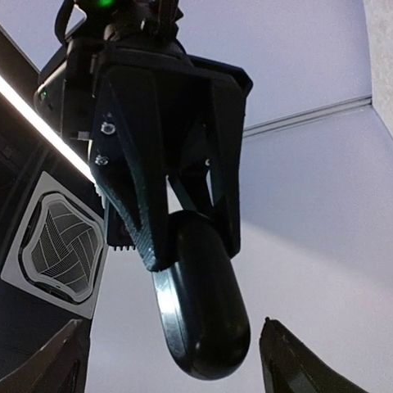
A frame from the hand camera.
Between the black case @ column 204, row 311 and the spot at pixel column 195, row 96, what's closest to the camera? the black case @ column 204, row 311
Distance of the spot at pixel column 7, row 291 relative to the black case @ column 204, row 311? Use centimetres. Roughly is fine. 206 cm
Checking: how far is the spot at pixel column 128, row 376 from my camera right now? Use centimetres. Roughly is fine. 61 cm
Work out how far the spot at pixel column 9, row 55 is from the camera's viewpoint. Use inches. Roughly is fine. 65 in
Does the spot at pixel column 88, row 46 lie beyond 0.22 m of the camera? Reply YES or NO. NO
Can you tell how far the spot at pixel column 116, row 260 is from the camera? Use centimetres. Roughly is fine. 87 cm
